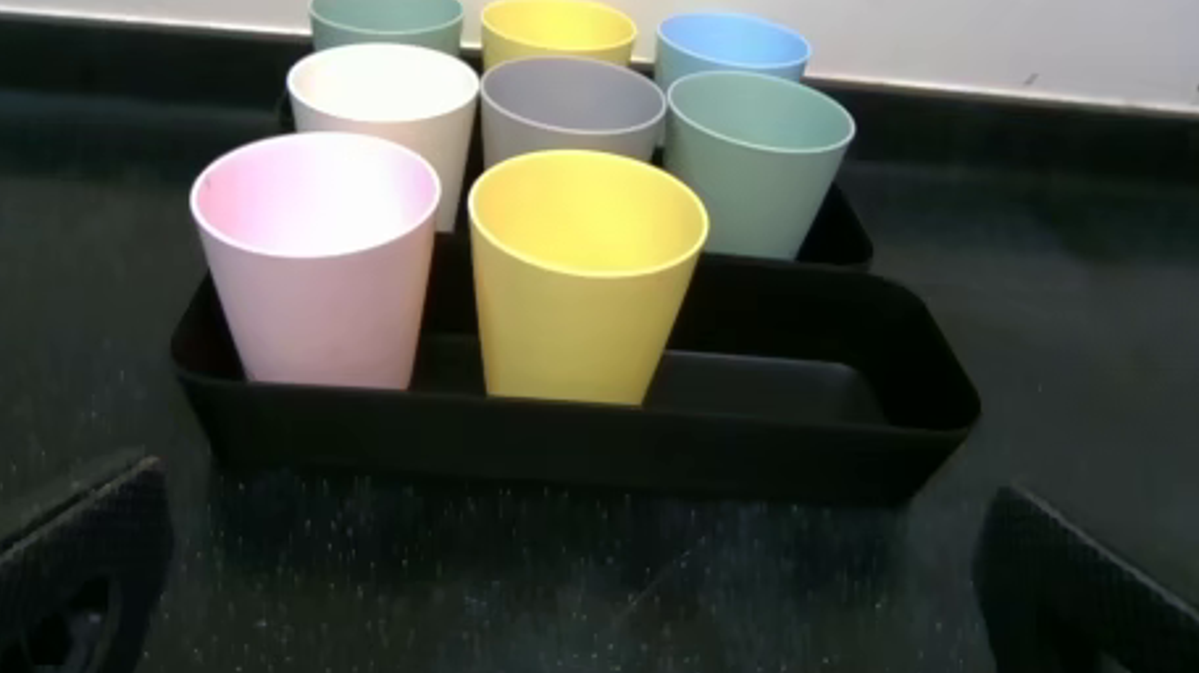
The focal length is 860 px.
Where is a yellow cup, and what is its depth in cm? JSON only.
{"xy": [590, 224], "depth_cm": 29.7}
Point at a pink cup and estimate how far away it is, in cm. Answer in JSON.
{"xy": [316, 203], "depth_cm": 29.4}
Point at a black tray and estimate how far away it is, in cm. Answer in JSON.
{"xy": [776, 390], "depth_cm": 32.6}
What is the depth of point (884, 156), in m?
0.491
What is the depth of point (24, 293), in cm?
34.6
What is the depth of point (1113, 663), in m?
0.066
